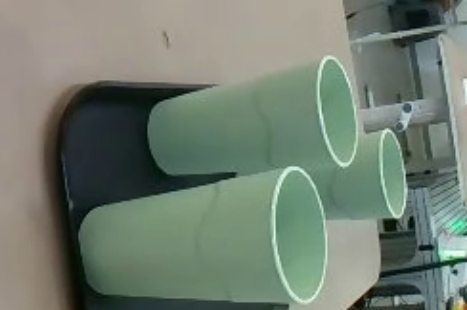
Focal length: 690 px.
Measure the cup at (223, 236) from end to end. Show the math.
True span ~ 17.1 cm
Edge pixels: (79, 236), (326, 236)
Span in the image = 326 - 79 = 247 px
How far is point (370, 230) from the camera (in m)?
1.113
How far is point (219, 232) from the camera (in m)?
0.413
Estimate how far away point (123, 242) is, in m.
0.451
